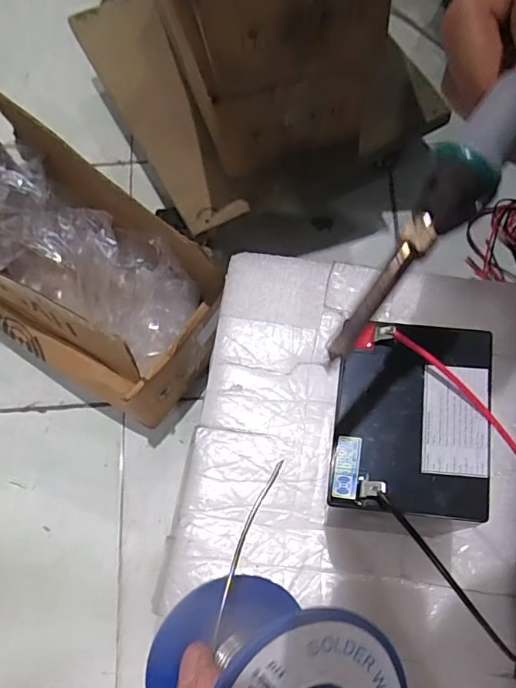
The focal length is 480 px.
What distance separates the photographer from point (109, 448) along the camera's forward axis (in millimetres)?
650

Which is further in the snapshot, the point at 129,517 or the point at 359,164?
the point at 359,164

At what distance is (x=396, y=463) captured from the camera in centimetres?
20.1

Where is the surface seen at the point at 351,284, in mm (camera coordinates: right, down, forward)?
(67, -36, 351)

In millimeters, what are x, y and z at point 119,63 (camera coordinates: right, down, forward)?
(-182, -362, 782)

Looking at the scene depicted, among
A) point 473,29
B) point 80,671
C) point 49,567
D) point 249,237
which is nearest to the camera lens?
point 473,29

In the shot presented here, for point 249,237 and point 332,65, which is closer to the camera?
point 332,65

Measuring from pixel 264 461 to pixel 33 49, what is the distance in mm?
905

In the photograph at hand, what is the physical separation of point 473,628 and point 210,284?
502 millimetres

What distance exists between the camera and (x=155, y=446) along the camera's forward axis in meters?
0.65

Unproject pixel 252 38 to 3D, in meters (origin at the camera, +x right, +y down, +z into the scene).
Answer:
(0.000, -0.286, 0.558)

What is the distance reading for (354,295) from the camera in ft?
1.14

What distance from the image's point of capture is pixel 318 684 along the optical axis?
0.11 metres

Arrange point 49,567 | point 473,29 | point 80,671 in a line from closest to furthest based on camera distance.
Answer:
point 473,29 < point 80,671 < point 49,567

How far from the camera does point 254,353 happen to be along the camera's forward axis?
339mm

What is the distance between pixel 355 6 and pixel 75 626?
746 mm

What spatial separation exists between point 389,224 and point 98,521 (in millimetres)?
596

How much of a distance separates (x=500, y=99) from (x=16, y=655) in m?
0.69

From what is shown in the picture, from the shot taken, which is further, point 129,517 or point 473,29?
point 129,517

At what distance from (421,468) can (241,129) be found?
54.5 centimetres

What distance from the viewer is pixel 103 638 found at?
1.783 ft

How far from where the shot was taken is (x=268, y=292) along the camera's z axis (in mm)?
355

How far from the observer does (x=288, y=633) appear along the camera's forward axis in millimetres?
115
